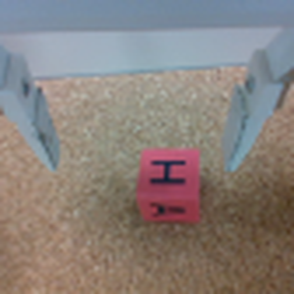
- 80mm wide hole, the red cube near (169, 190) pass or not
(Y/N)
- Y
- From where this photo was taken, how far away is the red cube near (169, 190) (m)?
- 0.206m
